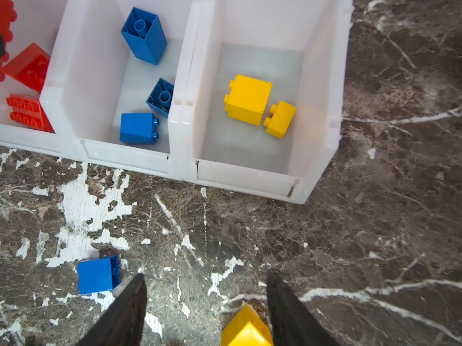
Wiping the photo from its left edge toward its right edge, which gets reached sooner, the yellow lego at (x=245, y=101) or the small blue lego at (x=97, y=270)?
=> the small blue lego
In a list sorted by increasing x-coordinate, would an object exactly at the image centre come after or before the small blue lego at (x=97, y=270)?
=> after
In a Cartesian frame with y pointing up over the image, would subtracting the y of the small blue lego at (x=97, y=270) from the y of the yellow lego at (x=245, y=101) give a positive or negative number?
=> positive
